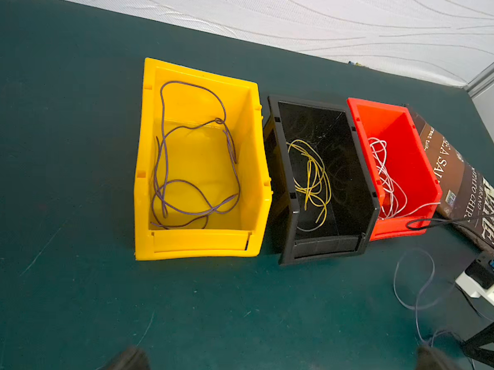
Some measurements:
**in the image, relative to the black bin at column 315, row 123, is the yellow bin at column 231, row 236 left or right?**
left

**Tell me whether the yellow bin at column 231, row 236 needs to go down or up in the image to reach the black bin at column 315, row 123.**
up

